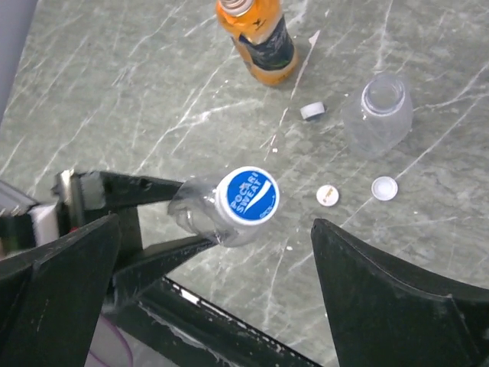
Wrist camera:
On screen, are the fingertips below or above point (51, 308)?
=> Above.
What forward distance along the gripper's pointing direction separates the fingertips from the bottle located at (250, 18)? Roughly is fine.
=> About 22 centimetres.
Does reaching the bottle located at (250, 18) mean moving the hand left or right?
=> Right.
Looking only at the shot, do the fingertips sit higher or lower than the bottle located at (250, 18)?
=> Lower.
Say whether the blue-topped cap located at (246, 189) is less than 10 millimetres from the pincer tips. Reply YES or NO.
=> NO.
